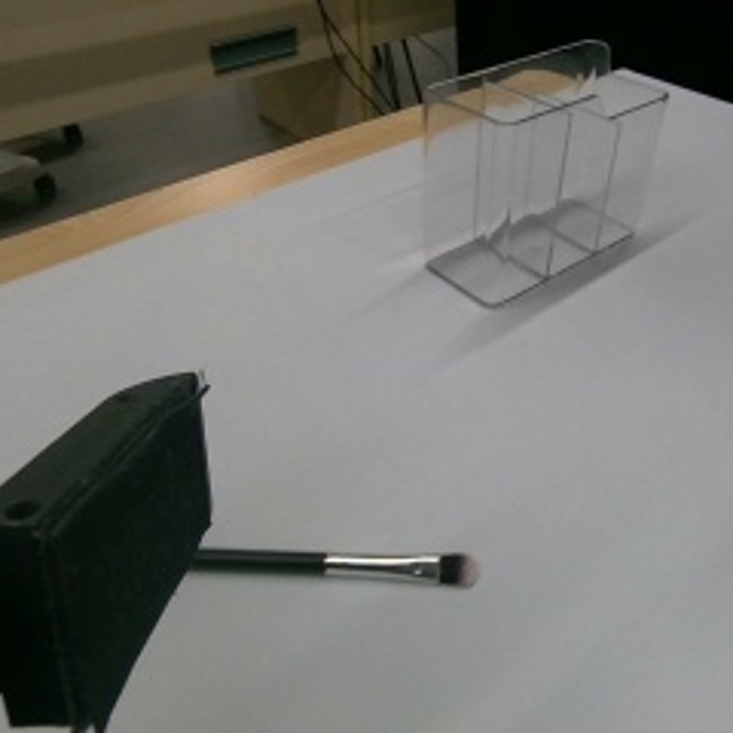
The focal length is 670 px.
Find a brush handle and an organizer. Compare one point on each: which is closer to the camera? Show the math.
Brush handle: pixel (215, 557), depth ≈ 24.0 cm
Organizer: pixel (542, 126), depth ≈ 29.8 cm
Depths: 24.0 < 29.8
Closer: brush handle
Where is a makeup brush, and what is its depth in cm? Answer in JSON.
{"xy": [423, 569], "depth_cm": 23.6}
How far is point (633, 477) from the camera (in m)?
0.27
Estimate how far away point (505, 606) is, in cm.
22.7
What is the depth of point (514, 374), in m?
0.32
